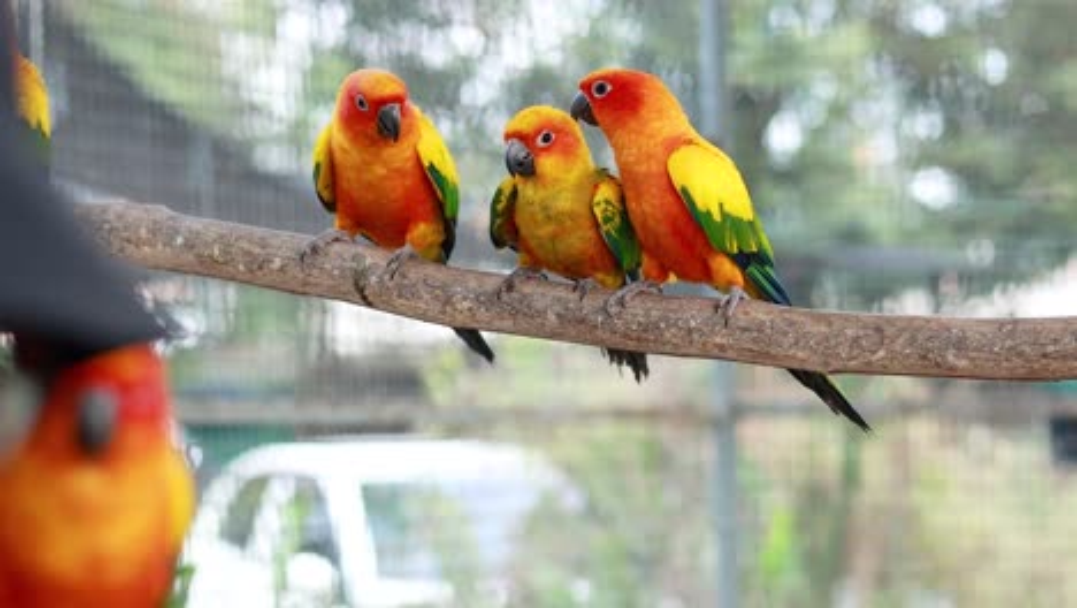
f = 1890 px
**Give an estimate of the overall length of the sun conure parrot near (686, 203). [metres] Format: JSON**
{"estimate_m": 0.270}

**What distance separates the sun conure parrot near (686, 203) from the camera? [metres] Format: JSON**
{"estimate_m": 1.132}

